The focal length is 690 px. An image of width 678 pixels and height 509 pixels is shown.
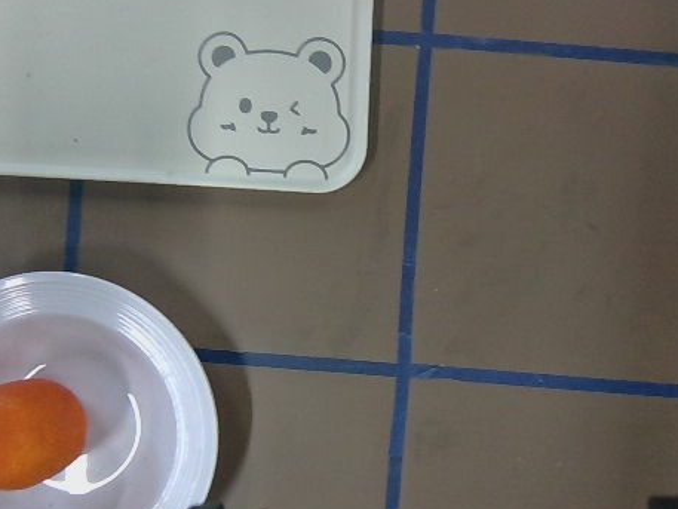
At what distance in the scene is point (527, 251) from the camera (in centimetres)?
49.2

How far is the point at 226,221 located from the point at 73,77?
0.151m

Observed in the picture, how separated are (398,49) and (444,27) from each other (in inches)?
1.46

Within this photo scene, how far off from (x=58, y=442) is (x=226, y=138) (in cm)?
23.5

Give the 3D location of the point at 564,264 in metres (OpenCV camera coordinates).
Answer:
(0.164, 0.008, 0.490)

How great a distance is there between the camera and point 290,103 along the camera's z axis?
50.1cm

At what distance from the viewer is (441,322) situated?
1.628 ft

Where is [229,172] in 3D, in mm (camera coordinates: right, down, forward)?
(-79, -59, 505)

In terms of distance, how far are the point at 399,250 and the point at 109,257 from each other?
0.694 feet

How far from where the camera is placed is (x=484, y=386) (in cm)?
49.4

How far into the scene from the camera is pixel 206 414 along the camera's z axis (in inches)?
18.88

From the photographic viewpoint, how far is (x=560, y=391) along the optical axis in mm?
491

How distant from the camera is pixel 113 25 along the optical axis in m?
0.510

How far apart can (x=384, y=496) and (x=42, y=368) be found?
0.868 feet

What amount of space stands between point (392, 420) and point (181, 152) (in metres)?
0.248

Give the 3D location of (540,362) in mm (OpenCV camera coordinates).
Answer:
(147, 79, 492)

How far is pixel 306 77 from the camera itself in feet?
1.642

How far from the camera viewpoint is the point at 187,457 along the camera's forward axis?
48.5 centimetres
